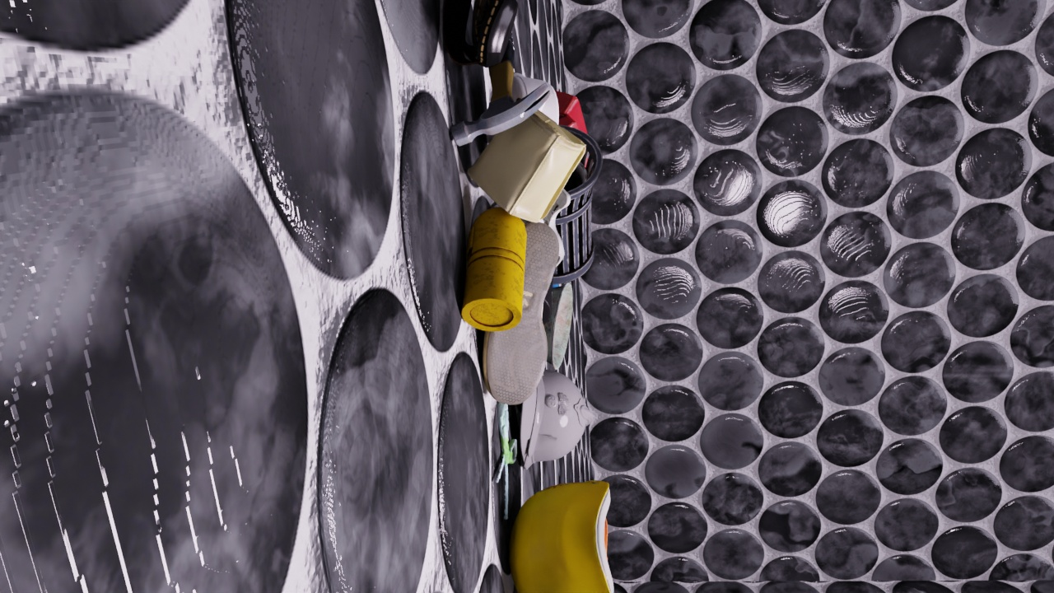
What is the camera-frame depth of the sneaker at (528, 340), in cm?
101.4
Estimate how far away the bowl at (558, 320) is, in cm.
133.1
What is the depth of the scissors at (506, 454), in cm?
108.7
